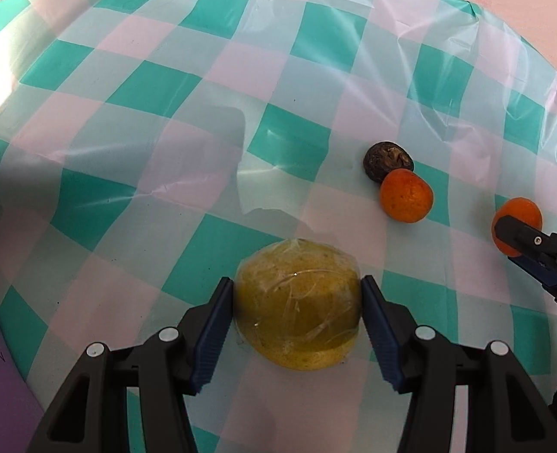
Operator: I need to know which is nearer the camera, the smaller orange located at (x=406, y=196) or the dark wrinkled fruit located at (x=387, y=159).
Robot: smaller orange
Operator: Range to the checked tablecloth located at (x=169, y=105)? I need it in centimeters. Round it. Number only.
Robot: 16
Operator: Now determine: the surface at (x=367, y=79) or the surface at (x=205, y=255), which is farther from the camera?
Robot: surface at (x=367, y=79)
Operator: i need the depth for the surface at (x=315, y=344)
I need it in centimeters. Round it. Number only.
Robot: 9
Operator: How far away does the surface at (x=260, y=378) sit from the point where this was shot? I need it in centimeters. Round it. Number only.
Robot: 11
